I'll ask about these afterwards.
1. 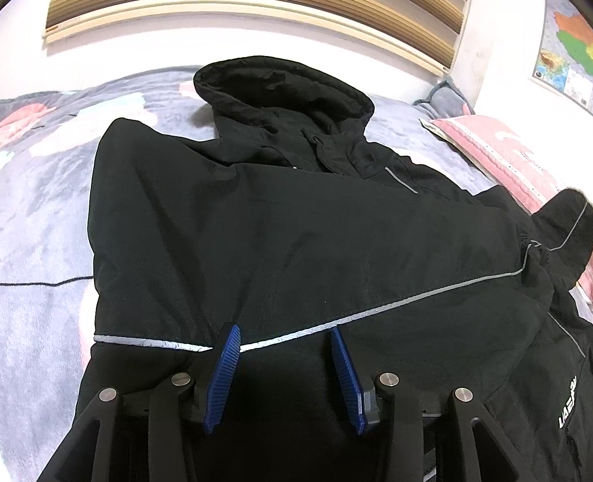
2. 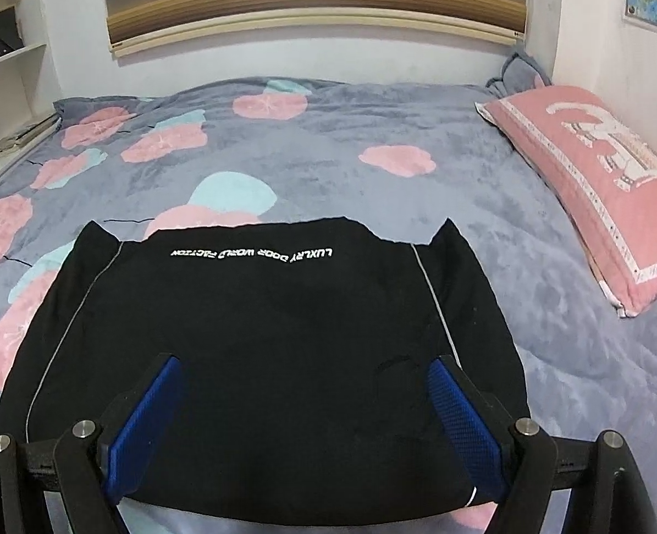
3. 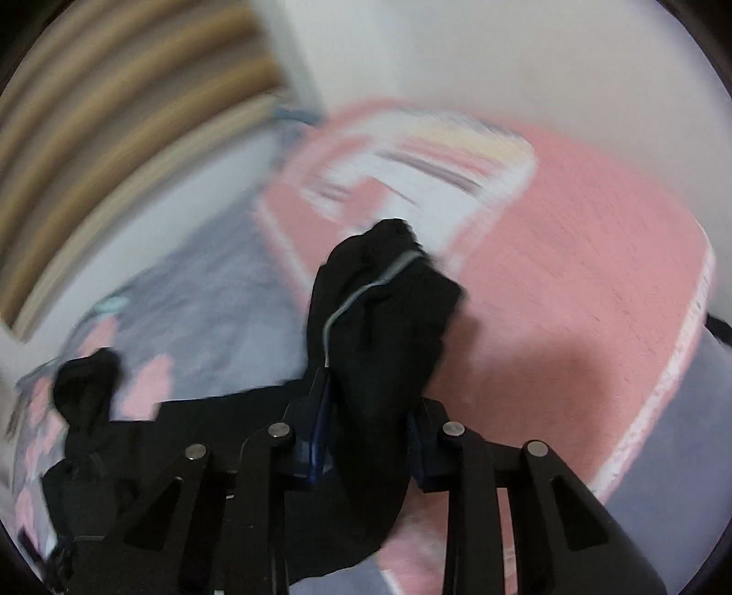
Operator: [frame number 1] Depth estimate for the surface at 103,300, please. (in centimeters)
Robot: I'd estimate 9.6 cm.
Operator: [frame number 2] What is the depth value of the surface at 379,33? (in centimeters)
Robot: Its depth is about 88.3 cm.
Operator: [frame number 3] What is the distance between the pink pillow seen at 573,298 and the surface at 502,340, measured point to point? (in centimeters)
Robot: ~5.7 cm
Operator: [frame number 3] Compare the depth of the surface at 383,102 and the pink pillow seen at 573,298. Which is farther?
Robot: Probably the surface at 383,102.
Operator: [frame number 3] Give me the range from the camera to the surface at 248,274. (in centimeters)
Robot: Its depth is about 50.0 cm.
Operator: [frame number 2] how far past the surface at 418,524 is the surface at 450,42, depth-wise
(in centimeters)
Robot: Around 67.7 cm deeper.
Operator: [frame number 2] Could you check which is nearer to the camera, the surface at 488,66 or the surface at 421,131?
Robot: That would be the surface at 421,131.
